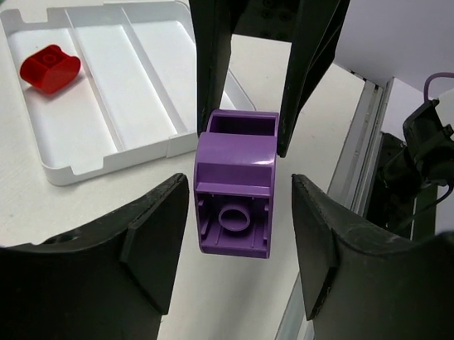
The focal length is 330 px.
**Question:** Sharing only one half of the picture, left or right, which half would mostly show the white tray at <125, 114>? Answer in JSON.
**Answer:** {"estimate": "left"}

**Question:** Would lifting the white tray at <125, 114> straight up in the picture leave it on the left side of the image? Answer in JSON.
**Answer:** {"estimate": "yes"}

